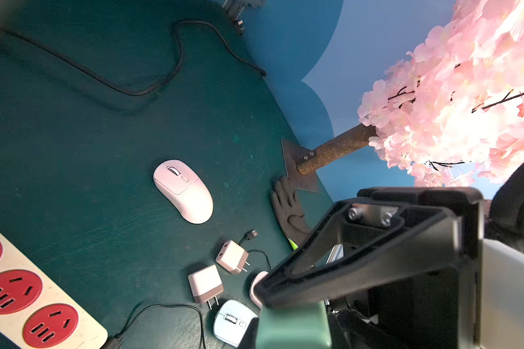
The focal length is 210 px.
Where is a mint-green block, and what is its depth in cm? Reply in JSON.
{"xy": [293, 335], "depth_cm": 7.3}
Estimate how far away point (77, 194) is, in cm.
26.8
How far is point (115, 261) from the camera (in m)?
0.278
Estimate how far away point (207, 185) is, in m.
0.403
